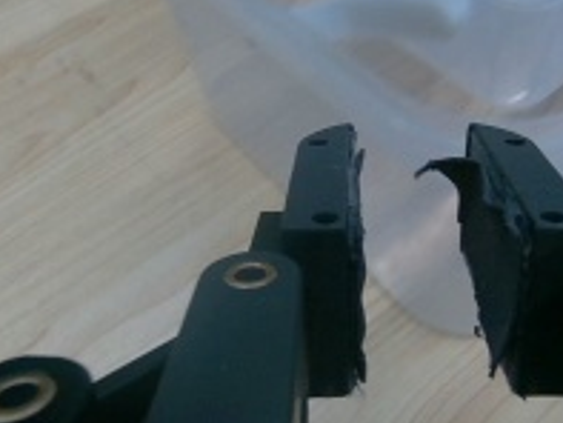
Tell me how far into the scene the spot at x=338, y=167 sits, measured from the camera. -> 0.100 m.
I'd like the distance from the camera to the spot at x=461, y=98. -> 0.267 m.
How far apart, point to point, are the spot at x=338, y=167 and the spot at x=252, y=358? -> 0.043 m.
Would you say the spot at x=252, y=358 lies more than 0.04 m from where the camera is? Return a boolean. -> True
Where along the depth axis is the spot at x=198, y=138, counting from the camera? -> 0.275 m.
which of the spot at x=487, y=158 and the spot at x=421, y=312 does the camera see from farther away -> The spot at x=421, y=312.
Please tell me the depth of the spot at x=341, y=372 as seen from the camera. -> 0.090 m.
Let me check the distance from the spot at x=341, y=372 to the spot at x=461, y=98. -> 0.205 m.
